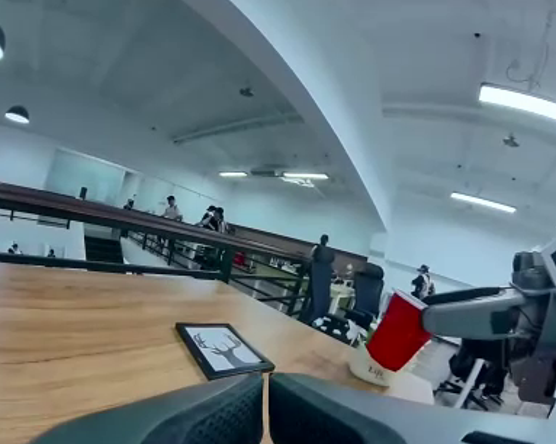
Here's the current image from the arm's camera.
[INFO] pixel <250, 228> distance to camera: 6.23 meters
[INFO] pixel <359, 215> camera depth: 5.44 meters
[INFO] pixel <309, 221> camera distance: 5.77 meters
